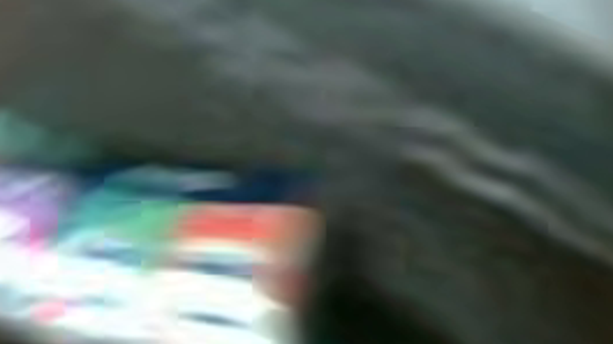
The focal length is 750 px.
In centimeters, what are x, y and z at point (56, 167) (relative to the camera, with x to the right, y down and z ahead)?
(-11.0, -0.3, 35.1)

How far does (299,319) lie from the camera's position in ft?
1.011

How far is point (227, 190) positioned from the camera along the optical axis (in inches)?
12.78

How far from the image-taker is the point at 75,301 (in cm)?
32.3

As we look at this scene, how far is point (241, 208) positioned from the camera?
316 millimetres

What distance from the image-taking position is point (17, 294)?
332 mm

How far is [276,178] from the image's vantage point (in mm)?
330

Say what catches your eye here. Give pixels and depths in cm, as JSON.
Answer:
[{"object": "bright packet", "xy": [102, 264], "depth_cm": 31.7}]

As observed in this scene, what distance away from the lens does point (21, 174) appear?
0.349 metres

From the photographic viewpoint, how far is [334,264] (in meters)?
0.336

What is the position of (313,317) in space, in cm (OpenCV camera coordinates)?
(0.4, 5.9, 31.8)
